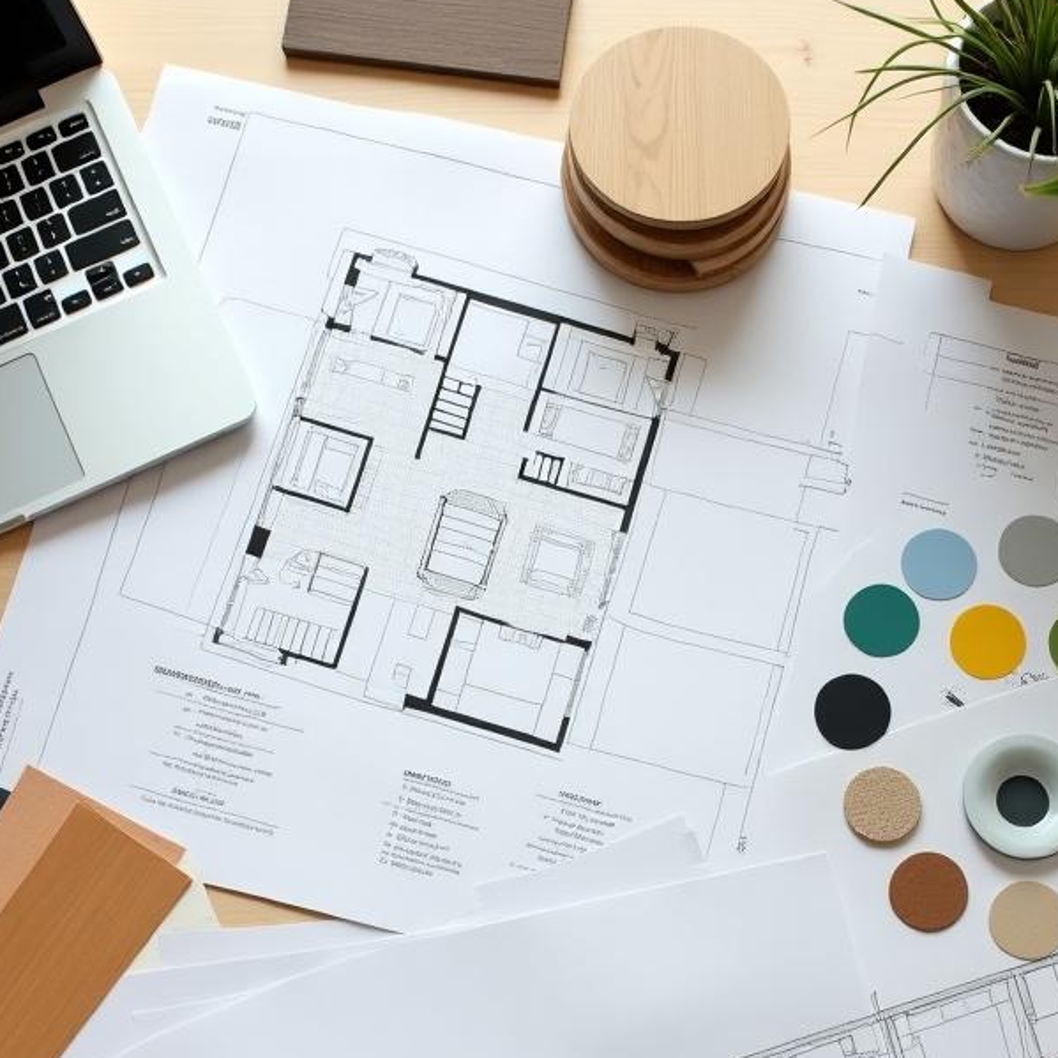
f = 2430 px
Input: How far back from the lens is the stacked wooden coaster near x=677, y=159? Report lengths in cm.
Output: 110
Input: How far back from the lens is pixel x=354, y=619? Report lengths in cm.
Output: 112
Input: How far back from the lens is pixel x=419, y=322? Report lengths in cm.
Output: 114
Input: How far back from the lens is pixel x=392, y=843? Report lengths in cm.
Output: 110
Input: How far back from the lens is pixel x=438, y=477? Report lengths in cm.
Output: 113
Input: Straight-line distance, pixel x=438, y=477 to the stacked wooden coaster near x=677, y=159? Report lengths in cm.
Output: 18
